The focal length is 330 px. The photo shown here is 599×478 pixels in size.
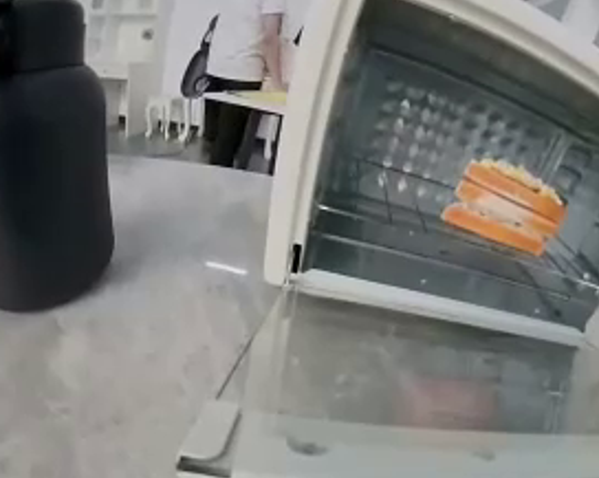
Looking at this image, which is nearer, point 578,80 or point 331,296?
point 578,80

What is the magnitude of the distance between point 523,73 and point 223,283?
0.309 metres

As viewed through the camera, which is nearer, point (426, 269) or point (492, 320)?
point (492, 320)

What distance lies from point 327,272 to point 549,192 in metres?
0.226

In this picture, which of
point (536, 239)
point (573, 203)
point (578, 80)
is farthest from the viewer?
point (573, 203)

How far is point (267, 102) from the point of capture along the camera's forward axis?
5.086 ft

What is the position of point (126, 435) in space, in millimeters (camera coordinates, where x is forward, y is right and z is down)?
(173, -107, 102)

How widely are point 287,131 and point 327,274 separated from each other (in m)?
0.120

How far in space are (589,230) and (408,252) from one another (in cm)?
22.8

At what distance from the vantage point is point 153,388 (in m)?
0.205

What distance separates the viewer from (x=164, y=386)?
8.16 inches

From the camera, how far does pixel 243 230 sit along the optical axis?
422mm

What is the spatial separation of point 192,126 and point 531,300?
3.947m

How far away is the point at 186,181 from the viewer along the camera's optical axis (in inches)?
21.68

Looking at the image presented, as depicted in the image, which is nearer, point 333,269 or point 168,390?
point 168,390

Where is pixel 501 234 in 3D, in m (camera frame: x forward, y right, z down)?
(0.282, 0.188, -0.013)

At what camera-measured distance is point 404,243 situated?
0.333 metres

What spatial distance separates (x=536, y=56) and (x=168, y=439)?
1.085ft

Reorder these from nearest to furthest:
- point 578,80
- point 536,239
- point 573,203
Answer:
point 578,80, point 536,239, point 573,203

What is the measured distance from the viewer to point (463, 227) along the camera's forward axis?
0.296m

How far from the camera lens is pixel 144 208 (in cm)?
44.5

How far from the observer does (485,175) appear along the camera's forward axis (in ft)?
0.887

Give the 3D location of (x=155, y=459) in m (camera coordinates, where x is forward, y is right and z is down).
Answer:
(0.161, -0.088, 0.111)
